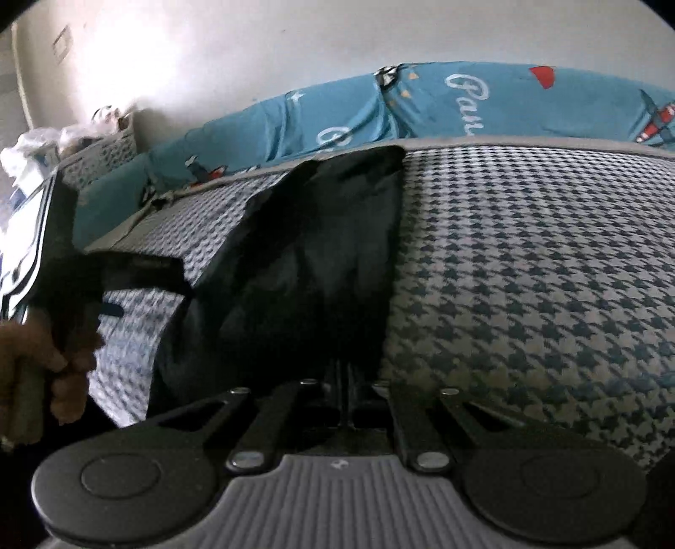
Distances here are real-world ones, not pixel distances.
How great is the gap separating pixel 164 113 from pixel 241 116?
35.6 cm

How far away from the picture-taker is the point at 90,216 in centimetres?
59.2

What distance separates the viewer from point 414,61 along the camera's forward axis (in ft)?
1.825

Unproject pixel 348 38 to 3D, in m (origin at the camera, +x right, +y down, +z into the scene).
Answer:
(0.021, -0.591, 0.557)

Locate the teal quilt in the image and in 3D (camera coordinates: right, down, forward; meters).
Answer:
(464, 105), at (0.242, -0.363, 0.501)

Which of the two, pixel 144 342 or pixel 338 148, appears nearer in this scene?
pixel 144 342

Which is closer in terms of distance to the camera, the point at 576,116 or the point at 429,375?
the point at 429,375

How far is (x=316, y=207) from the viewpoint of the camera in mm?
391

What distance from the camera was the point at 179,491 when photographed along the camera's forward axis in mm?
43

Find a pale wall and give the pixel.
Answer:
[252, 50]

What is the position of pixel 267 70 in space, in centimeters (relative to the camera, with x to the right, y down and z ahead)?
(-18.5, -56.5, 64.3)

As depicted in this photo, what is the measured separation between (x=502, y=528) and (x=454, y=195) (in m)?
0.389

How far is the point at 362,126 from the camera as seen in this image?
584mm

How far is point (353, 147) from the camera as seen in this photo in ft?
1.982

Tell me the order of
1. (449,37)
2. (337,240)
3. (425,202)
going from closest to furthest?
(337,240) < (425,202) < (449,37)

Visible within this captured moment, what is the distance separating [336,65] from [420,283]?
0.641m

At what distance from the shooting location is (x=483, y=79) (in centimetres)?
46.6

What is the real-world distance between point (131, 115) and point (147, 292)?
81.3 centimetres

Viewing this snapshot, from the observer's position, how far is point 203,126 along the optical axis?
692 mm
